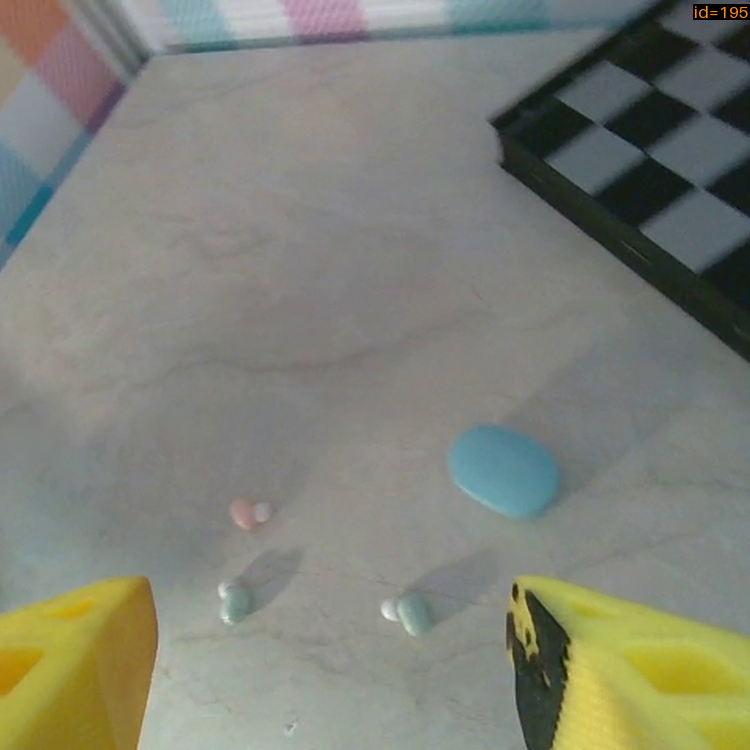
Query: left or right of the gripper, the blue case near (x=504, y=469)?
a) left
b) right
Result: b
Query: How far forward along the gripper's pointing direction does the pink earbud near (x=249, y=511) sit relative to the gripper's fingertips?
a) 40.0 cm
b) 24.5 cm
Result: b
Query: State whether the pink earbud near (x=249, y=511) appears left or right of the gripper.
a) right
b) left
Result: b
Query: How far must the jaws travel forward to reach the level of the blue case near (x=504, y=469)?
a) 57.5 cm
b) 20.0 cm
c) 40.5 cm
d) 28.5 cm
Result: b
